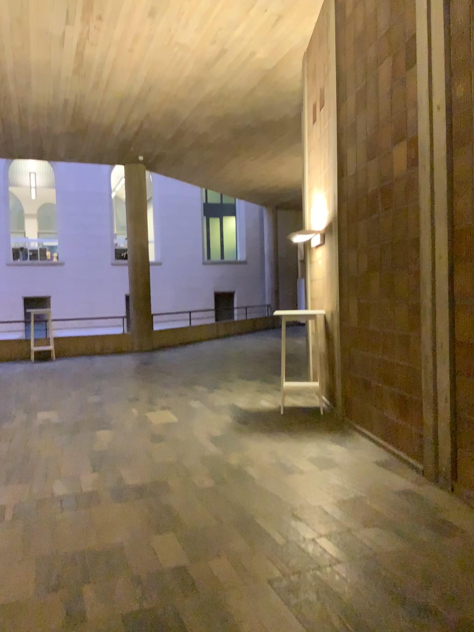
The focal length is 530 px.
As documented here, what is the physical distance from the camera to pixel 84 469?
13.8 ft

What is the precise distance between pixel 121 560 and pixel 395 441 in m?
2.58

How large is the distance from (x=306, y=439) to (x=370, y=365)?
92 centimetres

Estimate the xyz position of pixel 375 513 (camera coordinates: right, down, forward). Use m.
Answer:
(0.87, 1.27, 3.29)

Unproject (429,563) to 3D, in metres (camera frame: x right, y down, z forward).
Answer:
(0.98, 1.29, 2.68)

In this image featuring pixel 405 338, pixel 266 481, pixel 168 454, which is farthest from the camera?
pixel 168 454

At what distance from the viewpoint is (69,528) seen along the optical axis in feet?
10.4

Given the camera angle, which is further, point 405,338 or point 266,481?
point 405,338

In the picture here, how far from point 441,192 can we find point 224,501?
256 cm

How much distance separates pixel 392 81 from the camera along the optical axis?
421 centimetres

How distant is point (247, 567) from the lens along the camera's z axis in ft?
8.76

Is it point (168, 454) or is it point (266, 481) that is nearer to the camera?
point (266, 481)

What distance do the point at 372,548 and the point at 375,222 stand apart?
2.84 metres

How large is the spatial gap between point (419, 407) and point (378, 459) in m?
0.63

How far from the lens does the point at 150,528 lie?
10.3 ft

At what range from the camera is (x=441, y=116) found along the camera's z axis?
354 cm

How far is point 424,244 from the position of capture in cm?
380

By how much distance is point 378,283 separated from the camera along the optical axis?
475 centimetres

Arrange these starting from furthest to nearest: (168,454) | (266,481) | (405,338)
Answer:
(168,454), (405,338), (266,481)

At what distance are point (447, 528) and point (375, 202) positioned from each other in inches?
109

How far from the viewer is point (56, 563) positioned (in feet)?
9.07

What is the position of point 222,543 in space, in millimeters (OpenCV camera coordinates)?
(-77, 1304, 2936)
